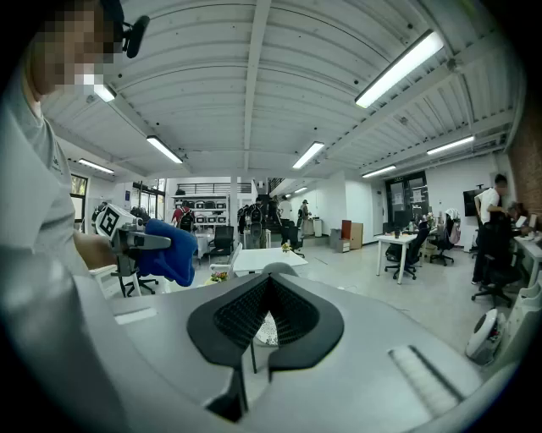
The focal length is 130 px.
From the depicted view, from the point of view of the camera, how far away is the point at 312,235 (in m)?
5.398

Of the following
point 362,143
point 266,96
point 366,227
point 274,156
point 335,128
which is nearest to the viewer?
point 266,96

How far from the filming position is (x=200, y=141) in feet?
8.108

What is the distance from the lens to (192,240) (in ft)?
0.827

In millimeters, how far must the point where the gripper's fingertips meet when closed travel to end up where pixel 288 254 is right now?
1340

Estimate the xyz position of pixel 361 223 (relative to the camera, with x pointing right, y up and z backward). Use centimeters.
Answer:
(310.6, -42.2, -393.7)

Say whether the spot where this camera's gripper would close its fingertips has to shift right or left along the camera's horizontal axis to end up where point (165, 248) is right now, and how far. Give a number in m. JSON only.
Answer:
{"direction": "left", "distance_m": 0.214}

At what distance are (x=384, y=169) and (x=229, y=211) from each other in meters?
4.880

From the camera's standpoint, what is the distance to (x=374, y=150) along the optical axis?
270.3 centimetres

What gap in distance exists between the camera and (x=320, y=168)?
4.276 meters

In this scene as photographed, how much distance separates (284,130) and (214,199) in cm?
279.8

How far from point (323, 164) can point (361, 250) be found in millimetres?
3091

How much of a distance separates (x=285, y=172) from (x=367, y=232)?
384.5cm

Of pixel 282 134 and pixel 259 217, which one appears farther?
pixel 259 217

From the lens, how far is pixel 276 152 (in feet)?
10.244

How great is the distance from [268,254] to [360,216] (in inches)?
164.70

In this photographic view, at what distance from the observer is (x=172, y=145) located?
2.378 metres

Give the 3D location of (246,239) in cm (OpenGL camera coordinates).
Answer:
(-73.5, -83.8, -373.4)

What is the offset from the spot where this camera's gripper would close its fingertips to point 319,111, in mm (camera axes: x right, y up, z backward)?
(792, 1697, -1612)

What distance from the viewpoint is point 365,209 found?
419.4cm

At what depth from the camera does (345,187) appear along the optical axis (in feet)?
13.308

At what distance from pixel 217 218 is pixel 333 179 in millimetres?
4378

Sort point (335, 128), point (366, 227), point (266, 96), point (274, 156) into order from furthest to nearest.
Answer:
point (366, 227) → point (274, 156) → point (335, 128) → point (266, 96)

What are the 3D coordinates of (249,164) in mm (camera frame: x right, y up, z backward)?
(-712, 1514, -3961)

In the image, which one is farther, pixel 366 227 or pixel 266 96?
pixel 366 227

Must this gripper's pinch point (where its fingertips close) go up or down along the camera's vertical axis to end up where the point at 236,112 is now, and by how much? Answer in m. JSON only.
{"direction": "up", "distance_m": 1.677}

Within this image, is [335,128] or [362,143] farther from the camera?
[362,143]
